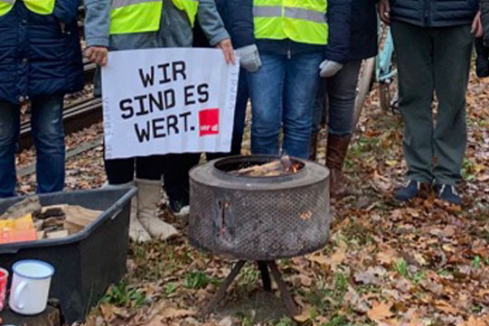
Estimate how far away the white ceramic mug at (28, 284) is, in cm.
376.0
